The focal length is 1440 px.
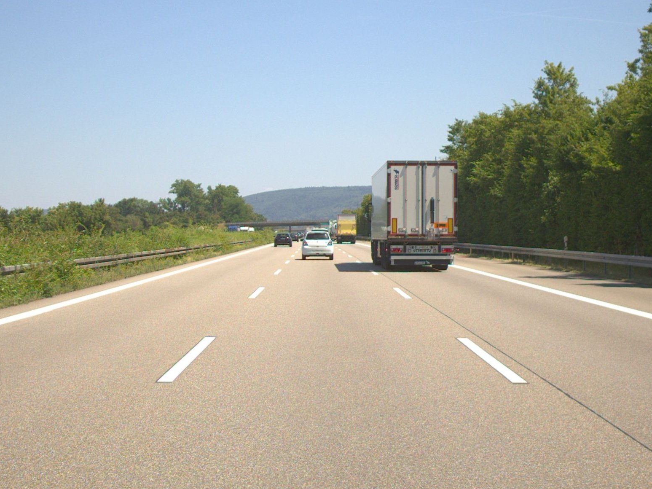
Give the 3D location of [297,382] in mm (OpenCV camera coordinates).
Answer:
(-292, 1393, 14663)

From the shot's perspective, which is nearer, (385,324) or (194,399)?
(194,399)

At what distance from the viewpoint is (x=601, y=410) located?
12143 millimetres

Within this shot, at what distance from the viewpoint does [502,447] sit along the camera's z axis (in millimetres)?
10097

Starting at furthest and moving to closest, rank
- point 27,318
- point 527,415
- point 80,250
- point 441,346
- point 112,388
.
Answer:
1. point 80,250
2. point 27,318
3. point 441,346
4. point 112,388
5. point 527,415

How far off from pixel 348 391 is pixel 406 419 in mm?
2002

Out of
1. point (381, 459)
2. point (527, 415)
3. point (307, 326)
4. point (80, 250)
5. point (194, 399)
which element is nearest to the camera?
point (381, 459)

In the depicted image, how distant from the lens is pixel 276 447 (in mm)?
10124

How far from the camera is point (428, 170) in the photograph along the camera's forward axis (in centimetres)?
5194

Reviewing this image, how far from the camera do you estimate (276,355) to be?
1740 cm

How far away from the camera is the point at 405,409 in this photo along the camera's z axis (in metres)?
12.3

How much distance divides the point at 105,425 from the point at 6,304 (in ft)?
53.4

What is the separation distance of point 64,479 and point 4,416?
10.1 ft

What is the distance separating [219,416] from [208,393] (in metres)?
1.67

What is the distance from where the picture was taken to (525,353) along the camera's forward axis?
58.4ft

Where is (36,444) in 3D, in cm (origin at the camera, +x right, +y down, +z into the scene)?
(-203, 139, 1013)

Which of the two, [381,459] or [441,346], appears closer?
[381,459]

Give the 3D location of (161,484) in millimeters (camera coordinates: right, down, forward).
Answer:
(-980, 1417, 8594)

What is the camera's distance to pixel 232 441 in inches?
406

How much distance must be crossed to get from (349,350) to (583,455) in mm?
8537

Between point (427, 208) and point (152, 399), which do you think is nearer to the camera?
point (152, 399)

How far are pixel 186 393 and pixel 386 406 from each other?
199 centimetres

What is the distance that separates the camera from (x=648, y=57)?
56659 mm
